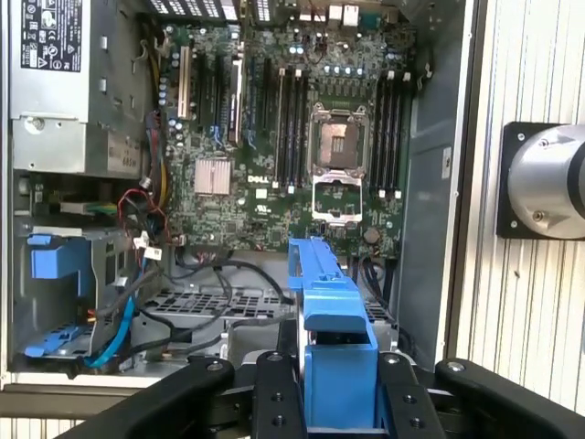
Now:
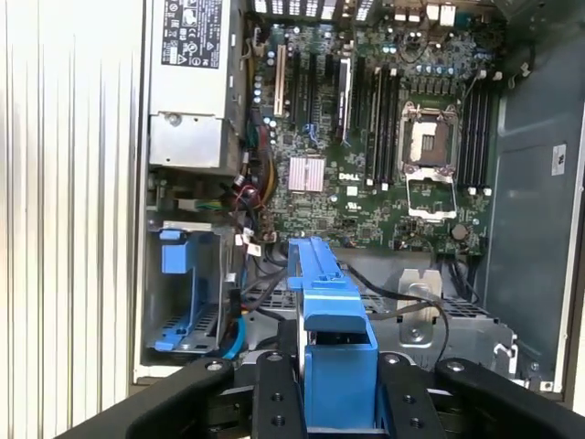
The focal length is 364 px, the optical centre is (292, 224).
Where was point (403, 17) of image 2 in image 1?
[308, 17]
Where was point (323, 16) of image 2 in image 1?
[227, 17]
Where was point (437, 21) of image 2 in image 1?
[340, 21]
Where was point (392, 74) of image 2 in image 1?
[297, 75]
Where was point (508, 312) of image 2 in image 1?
[413, 316]
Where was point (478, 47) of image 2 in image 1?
[389, 47]
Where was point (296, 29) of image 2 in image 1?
[202, 30]
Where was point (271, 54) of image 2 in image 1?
[175, 55]
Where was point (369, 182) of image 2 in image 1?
[275, 185]
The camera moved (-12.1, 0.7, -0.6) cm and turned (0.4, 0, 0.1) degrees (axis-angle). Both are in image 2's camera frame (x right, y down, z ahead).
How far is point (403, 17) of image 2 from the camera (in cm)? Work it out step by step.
Match in image 1: (308, 17)
Lens distortion: small
Without the rotation = (308, 17) rotated by (-0.4, 0, -0.1) degrees = (308, 20)
Shift in x = 308 - 403 = -95 px
Pixels from centre = 308 - 292 = 16 px
Depth = (focal length * move right - pixels from centre * move ahead) / shift = (364 * (-12.1) - 16 * (-0.6)) / (-95) = (-4404.4 - (-9.6)) / (-95) = -4394.8 / (-95) = 46.3 cm
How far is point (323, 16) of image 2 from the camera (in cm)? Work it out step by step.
Match in image 1: (227, 17)
Lens distortion: small
Without the rotation = (227, 17) rotated by (-0.4, 0, -0.1) degrees = (227, 20)
Shift in x = 227 - 323 = -96 px
Pixels from centre = 227 - 292 = -65 px
Depth = (focal length * move right - pixels from centre * move ahead) / shift = (364 * (-12.1) - (-65) * (-0.6)) / (-96) = (-4404.4 - 39) / (-96) = -4443.4 / (-96) = 46.3 cm
